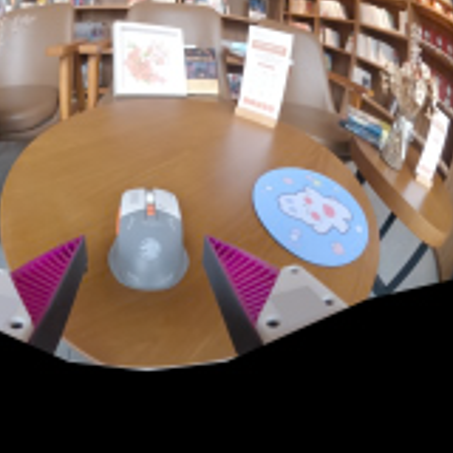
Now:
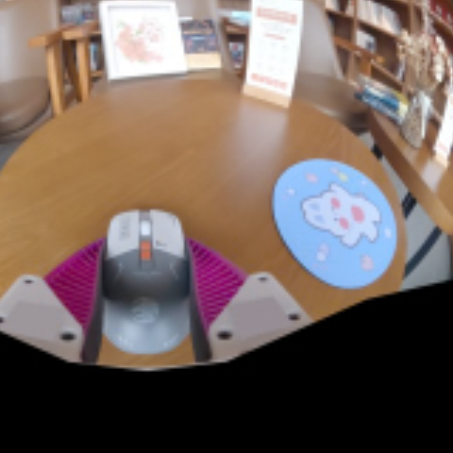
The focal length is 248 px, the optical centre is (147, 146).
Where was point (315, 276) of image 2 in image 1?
[289, 250]
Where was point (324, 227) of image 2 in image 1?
[297, 217]
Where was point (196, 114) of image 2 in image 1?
[193, 126]
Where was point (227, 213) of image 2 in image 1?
[215, 198]
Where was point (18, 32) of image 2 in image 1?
[33, 40]
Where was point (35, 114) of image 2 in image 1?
[43, 118]
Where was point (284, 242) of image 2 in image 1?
[261, 222]
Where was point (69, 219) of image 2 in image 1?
[84, 192]
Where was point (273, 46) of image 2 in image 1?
[264, 74]
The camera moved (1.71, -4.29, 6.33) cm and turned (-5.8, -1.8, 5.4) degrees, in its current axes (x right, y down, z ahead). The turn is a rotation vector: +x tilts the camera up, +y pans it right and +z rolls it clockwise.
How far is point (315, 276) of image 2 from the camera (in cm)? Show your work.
Same point in image 1: (289, 250)
Lens distortion: too large to triangulate
Depth by eye ~ 16.3 cm
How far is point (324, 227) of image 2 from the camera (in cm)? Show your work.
Same point in image 1: (297, 217)
Lens distortion: too large to triangulate
Depth by eye ~ 20.4 cm
